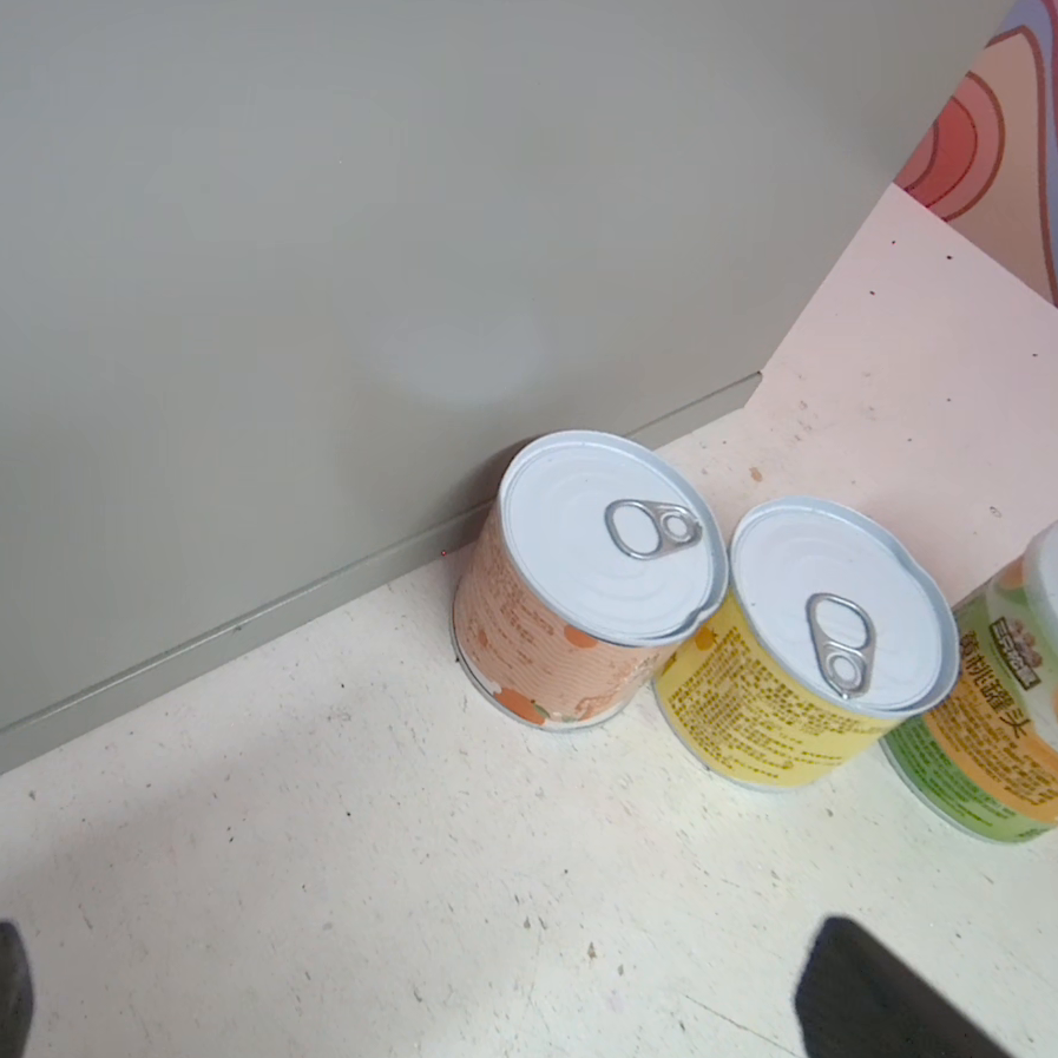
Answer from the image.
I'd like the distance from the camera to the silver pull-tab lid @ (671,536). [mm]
253mm
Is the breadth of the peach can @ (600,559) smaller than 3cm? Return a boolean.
false
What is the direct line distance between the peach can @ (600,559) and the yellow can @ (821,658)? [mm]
71mm
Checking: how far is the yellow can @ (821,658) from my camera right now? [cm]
23.8cm
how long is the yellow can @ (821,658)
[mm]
93mm
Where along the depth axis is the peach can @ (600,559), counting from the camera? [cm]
24.2cm
